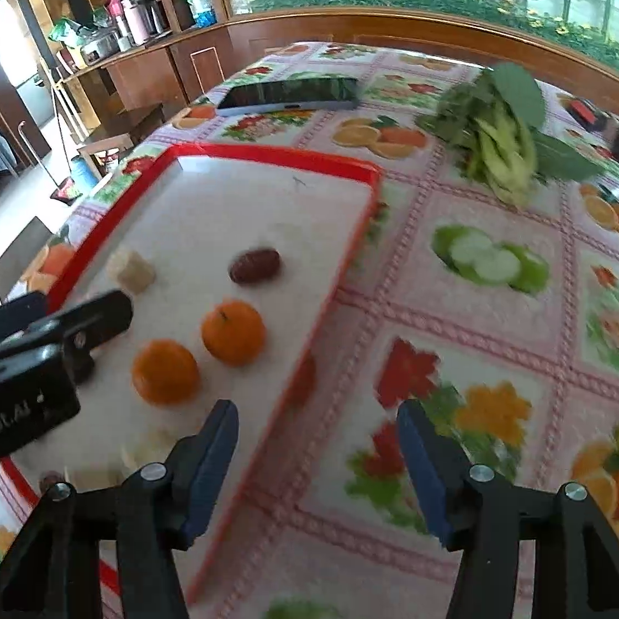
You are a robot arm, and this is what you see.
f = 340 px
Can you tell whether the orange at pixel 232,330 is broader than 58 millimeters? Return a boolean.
False
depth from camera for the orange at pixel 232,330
About 16.9 centimeters from the camera.
